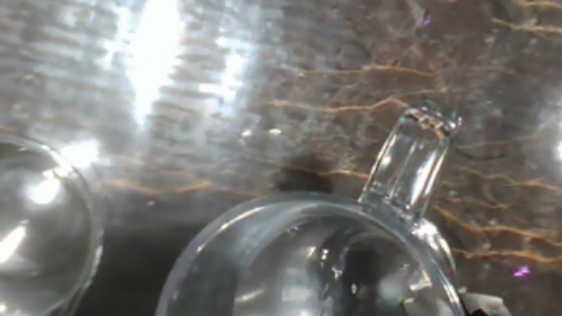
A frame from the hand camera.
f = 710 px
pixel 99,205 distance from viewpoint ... 39.7cm
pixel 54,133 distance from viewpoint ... 39.1cm
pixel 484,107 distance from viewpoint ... 44.3cm
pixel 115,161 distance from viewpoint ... 39.8cm
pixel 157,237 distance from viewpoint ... 40.5cm
